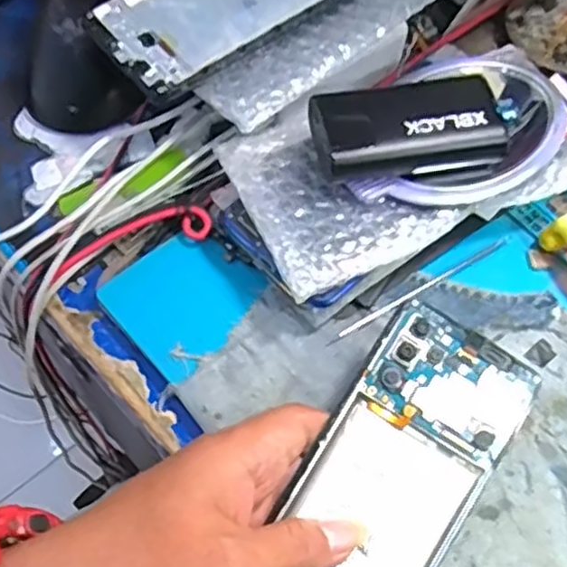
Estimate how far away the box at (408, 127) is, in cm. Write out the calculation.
Opposite edges: (313, 145), (503, 119)
True size ≈ 9.0 cm
Apparent size = sqrt((503 - 313)^2 + (145 - 119)^2) = 192 px
Focal length ≈ 700 px
Depth = focal length * true size / apparent size = 700 * 9.0 / 192 = 32.8 cm
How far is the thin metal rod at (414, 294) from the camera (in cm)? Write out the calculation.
Opposite edges: (332, 340), (505, 241)
True size ≈ 10.0 cm
Apparent size = sqrt((505 - 332)^2 + (340 - 241)^2) = 199 px
Depth = focal length * true size / apparent size = 700 * 10.0 / 199 = 35.2 cm
